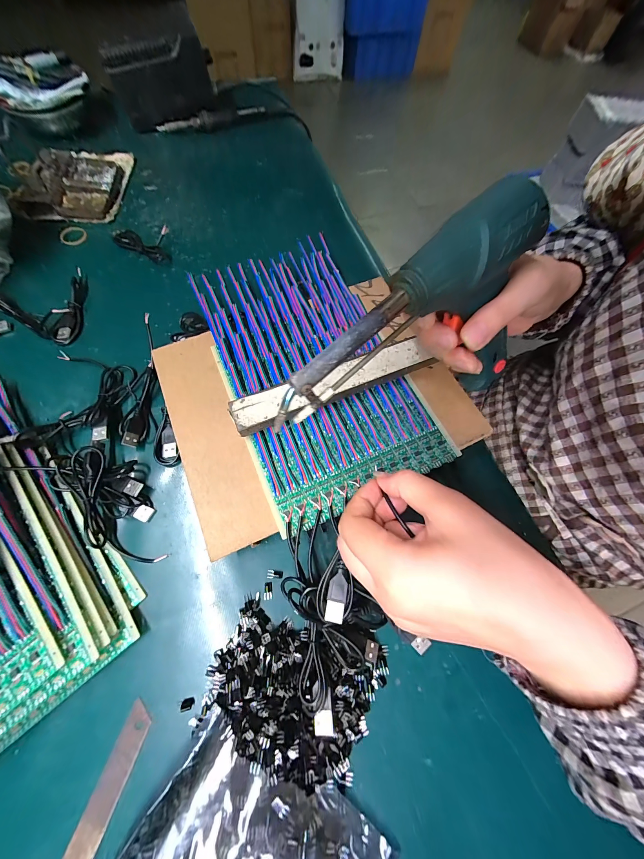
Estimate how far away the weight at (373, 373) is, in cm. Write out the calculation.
Opposite edges: (233, 420), (424, 351)
True size ≈ 18.0 cm
Size in the image = sqrt((424 - 233)^2 + (420 - 351)^2) = 203 px
Focal length ≈ 280 px
Distance = focal length * true size / size in the image = 280 * 18.0 / 203 = 24.8 cm
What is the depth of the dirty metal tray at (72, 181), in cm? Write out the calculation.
Opposite edges: (12, 168), (132, 174)
True size ≈ 17.3 cm
Size in the image = sqrt((132 - 12)^2 + (174 - 168)^2) = 120 px
Distance = focal length * true size / size in the image = 280 * 17.3 / 120 = 40.4 cm
